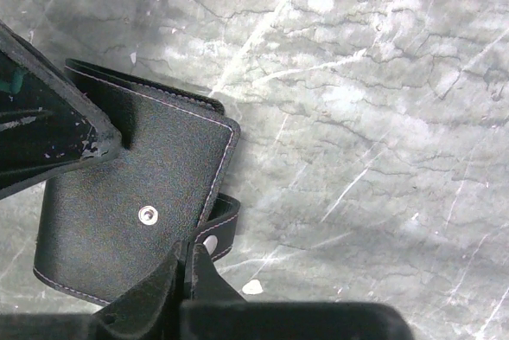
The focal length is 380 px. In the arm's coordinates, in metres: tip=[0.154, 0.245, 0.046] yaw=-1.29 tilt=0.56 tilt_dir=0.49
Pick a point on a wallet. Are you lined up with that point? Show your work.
Wallet: pixel (132, 205)
Spot straight below the gripper: (196, 238)
Gap right in the picture: about -0.030 m
Gap up in the picture: about 0.012 m
Picture right, in the arm's axes = (cos(yaw), sin(yaw)) = (cos(-1.29), sin(-1.29)) = (0.277, -0.961)
Picture up, in the arm's axes = (-sin(yaw), cos(yaw)) = (0.961, 0.277)
Move = gap right * picture right + gap up * picture up = -0.030 * (0.277, -0.961) + 0.012 * (0.961, 0.277) = (0.003, 0.032) m
Goal = tip + move = (0.154, 0.245) + (0.003, 0.032) = (0.157, 0.277) m
Length of the move = sqrt(0.003^2 + 0.032^2) = 0.032 m
Lined up (within 0.02 m)? 0.032 >= 0.02, so no
